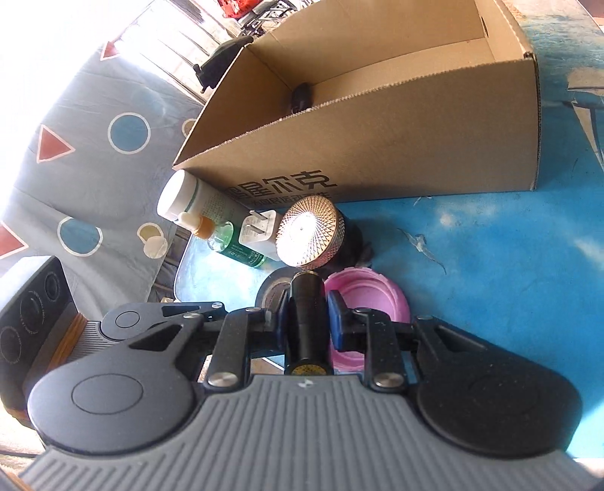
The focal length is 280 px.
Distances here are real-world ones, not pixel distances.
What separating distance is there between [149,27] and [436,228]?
1848 mm

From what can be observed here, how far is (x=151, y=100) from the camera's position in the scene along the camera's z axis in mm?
1197

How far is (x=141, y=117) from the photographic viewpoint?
1172 millimetres

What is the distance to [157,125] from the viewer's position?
4.082 feet

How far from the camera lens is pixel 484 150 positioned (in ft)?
0.450

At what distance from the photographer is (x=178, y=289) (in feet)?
1.328

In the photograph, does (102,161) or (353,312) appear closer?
(353,312)

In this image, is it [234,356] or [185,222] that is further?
[185,222]

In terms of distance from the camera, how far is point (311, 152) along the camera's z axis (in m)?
0.193

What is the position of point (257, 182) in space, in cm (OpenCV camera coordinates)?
(-4.7, -4.7, 26.5)

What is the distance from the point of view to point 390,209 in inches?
9.00

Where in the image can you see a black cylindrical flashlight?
[306,306]

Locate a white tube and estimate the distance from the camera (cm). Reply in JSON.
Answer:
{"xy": [188, 200], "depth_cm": 25.7}

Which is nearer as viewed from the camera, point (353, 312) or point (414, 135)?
point (353, 312)

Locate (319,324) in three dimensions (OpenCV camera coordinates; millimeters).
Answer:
(5, 37, 110)

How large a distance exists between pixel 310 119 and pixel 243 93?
234 millimetres

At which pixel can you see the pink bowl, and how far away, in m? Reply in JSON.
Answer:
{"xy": [368, 298], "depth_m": 0.193}

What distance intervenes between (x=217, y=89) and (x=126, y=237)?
113.1cm

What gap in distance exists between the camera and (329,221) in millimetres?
204

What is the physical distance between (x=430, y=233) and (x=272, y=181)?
144 millimetres

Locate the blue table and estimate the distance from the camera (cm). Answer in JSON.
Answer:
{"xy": [509, 283], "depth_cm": 14.7}
